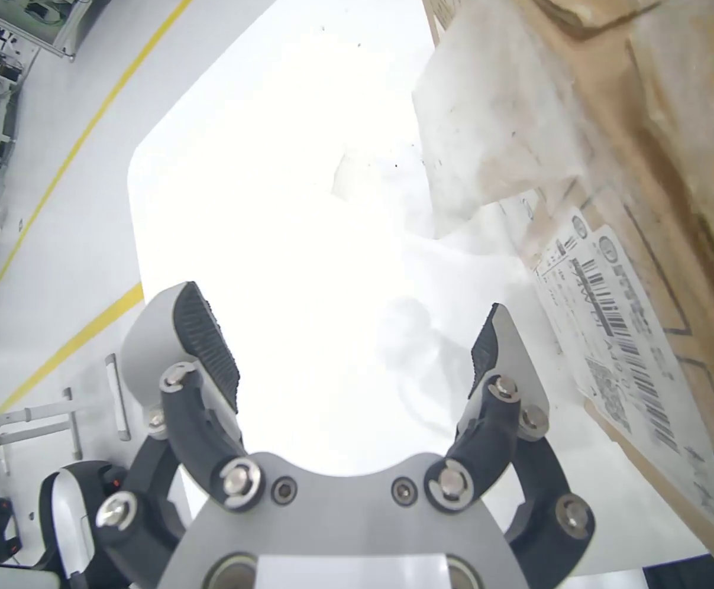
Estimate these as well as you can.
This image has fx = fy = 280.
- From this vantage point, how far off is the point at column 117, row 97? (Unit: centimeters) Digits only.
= 165.4
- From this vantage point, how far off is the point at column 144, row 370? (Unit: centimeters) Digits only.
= 7.7
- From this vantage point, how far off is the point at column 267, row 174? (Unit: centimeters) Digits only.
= 29.4
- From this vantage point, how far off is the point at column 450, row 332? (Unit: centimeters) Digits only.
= 21.2
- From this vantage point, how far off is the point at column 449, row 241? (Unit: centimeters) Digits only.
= 21.5
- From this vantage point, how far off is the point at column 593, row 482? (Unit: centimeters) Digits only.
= 17.1
